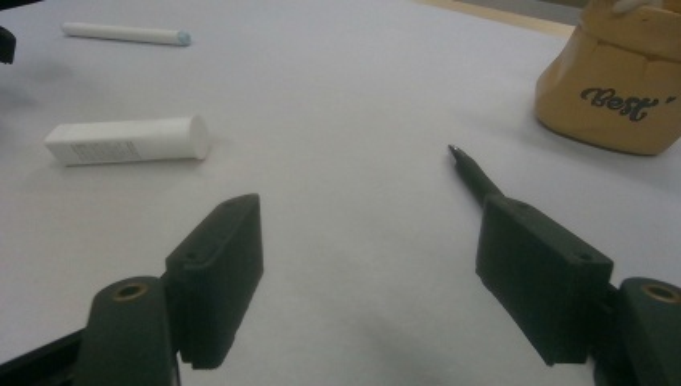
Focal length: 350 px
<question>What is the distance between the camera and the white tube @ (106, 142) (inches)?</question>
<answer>8.0 inches</answer>
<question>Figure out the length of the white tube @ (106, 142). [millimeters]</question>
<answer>92 millimeters</answer>
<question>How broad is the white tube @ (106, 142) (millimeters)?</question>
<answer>24 millimeters</answer>
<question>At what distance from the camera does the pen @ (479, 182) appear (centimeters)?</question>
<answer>18.5 centimeters</answer>
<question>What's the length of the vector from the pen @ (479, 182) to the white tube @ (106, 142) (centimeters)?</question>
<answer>21.3 centimeters</answer>
